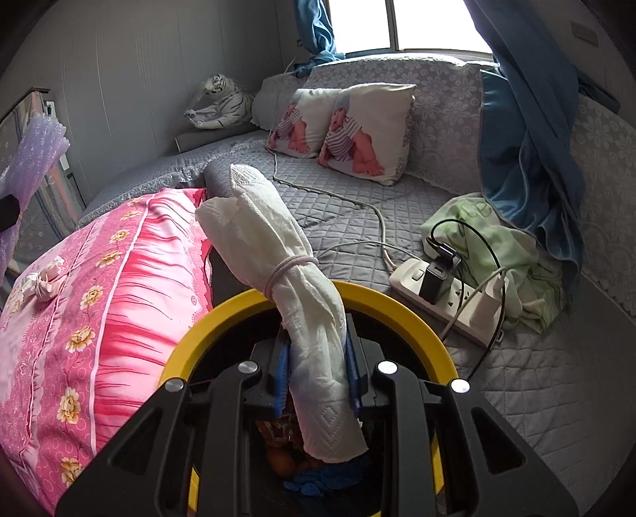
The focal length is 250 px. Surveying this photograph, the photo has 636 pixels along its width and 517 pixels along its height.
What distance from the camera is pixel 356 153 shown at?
77.5 centimetres

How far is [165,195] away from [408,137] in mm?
750

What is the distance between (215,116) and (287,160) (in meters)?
1.242

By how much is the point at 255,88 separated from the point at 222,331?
95.77 inches

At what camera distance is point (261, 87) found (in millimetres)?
1757

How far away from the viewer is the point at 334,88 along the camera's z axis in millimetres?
1018

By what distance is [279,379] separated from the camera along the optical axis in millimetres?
75

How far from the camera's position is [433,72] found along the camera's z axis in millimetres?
624

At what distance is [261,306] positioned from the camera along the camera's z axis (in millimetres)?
259

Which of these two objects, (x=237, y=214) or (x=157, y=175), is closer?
(x=237, y=214)

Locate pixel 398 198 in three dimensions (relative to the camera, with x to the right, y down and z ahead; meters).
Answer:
(0.231, -0.171, 0.662)

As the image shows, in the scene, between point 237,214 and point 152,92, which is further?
point 152,92

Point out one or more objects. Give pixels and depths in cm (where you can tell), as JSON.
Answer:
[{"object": "white paper-towel roll", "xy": [278, 238], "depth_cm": 11.7}, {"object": "grey quilted sofa", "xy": [537, 378]}, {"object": "bin", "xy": [278, 304], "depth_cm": 10.7}]

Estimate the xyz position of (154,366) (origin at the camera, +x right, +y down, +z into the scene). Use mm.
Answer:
(-173, 114, 198)

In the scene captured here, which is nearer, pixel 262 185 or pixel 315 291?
pixel 315 291

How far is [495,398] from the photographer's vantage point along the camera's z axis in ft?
0.682

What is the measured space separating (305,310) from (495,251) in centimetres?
38.5

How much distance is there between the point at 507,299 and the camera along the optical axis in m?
0.284
